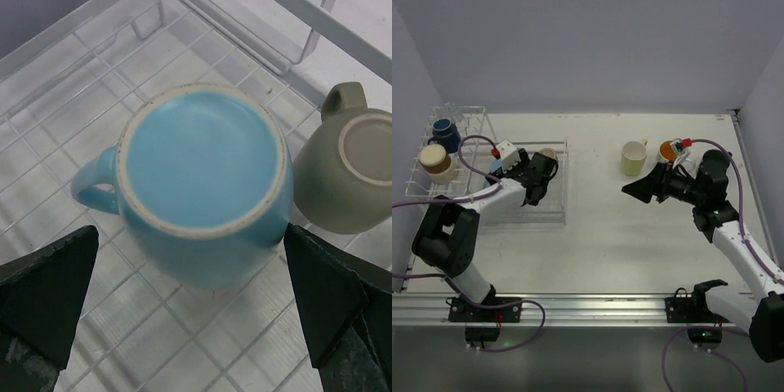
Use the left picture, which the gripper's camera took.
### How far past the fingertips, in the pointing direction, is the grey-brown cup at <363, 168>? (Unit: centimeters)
Close to 3.2 centimeters.

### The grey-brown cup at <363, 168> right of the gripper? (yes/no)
yes

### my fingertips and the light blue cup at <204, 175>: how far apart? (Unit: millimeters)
Roughly 58 millimeters.

